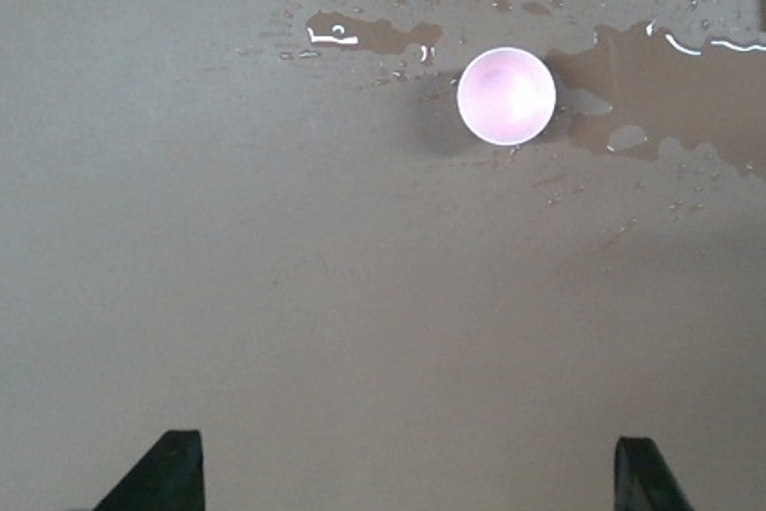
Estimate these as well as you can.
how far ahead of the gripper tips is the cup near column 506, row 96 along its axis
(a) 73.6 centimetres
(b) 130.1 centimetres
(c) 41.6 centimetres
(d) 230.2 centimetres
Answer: c
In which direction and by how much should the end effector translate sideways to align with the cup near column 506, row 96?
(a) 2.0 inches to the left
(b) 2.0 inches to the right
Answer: b
